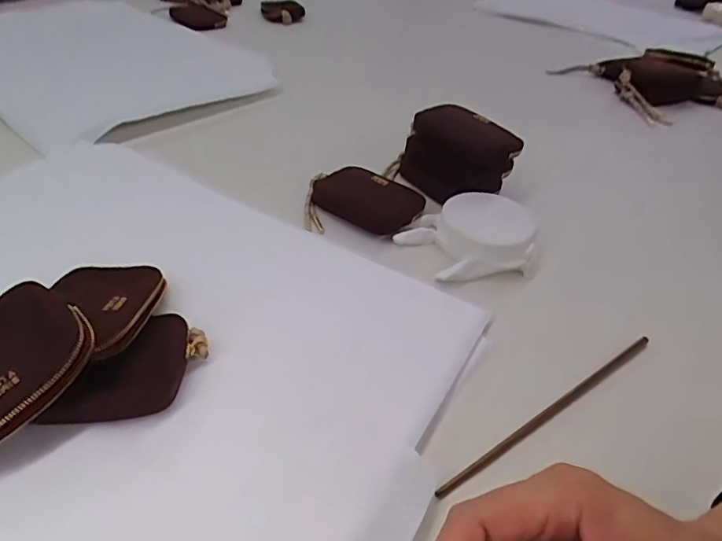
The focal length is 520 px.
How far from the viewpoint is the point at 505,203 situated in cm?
55.5

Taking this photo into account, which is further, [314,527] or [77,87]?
[77,87]

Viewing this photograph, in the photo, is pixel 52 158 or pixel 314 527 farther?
pixel 52 158

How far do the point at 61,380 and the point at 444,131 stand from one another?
1.395 ft

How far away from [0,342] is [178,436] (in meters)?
0.128

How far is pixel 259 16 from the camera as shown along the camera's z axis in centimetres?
131.0

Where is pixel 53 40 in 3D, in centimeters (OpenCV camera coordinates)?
(-67.5, -50.6, 114.5)

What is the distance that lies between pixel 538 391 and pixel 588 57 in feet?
3.870

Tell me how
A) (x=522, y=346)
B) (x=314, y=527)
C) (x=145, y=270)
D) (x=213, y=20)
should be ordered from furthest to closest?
(x=213, y=20)
(x=522, y=346)
(x=145, y=270)
(x=314, y=527)

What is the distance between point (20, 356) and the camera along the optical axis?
13.00 inches

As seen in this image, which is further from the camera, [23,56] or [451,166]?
[23,56]

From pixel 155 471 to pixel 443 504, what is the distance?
18.2 centimetres

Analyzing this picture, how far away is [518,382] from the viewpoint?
0.522 m

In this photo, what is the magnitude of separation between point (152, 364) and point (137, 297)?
75 millimetres

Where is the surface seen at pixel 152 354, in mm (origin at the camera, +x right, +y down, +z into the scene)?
(-146, 59, 366)

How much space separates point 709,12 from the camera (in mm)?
1233

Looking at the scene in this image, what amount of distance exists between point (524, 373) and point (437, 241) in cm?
15.9

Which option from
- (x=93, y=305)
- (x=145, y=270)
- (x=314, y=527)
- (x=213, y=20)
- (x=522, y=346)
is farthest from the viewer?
(x=213, y=20)

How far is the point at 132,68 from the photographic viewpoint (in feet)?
3.614

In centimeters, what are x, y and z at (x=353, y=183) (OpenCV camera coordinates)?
(-0.8, -9.9, 59.1)

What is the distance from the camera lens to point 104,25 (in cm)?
111.2

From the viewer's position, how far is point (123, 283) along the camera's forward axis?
16.75 inches

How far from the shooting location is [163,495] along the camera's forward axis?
0.309 meters
